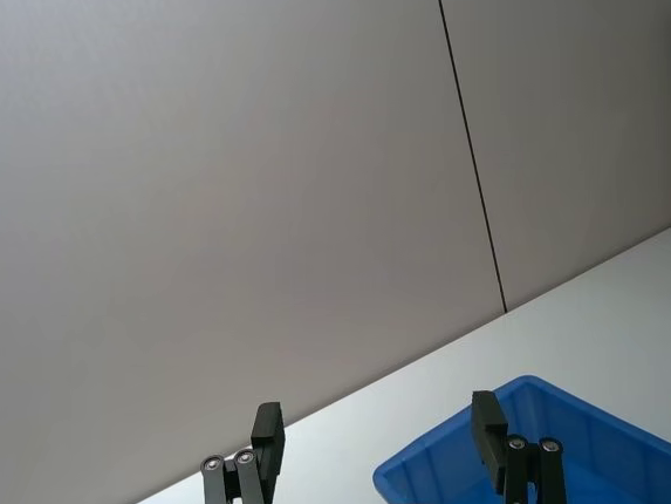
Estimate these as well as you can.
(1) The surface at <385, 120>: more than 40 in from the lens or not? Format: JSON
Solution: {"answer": false}
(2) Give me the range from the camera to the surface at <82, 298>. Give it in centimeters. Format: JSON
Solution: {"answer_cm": 47.0}
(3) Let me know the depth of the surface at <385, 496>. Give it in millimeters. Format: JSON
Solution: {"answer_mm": 332}
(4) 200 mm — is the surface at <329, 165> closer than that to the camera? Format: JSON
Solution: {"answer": false}
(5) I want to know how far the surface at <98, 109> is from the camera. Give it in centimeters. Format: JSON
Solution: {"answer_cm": 45.2}
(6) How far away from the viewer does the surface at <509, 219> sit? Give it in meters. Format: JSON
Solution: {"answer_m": 0.649}
